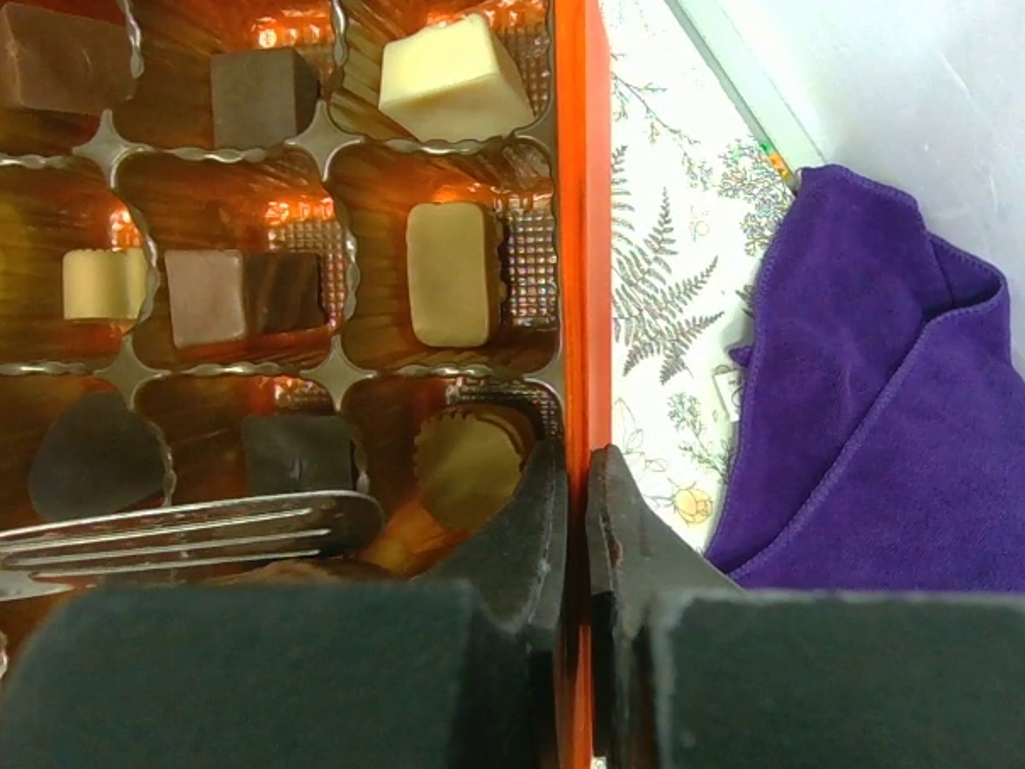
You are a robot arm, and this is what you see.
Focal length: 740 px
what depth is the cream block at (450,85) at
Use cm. About 14.4 cm
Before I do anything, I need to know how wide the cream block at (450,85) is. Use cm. About 2.8 cm
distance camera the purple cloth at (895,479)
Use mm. About 316 mm
